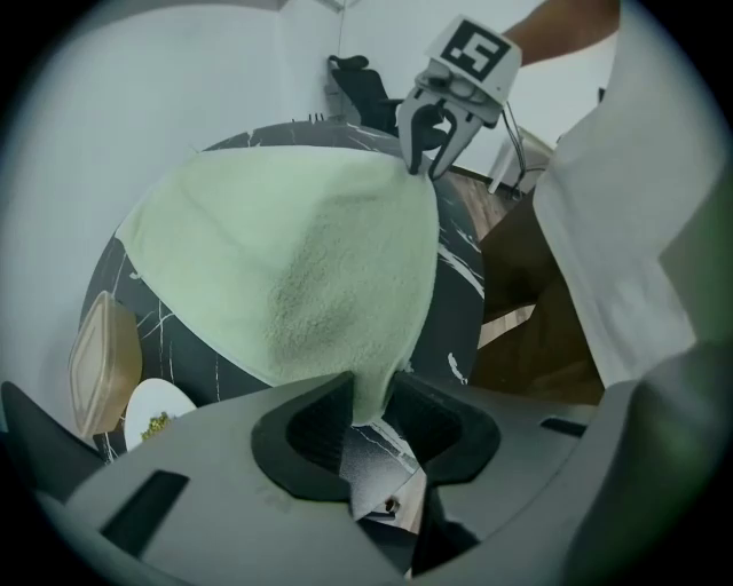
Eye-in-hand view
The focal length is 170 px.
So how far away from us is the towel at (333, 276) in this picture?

5.0 inches

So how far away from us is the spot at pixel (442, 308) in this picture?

5.2 inches

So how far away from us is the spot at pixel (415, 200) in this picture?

6.3 inches

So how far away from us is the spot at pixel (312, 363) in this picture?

4.2 inches

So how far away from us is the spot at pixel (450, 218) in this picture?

7.1 inches

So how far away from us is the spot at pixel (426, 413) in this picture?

2.6 inches

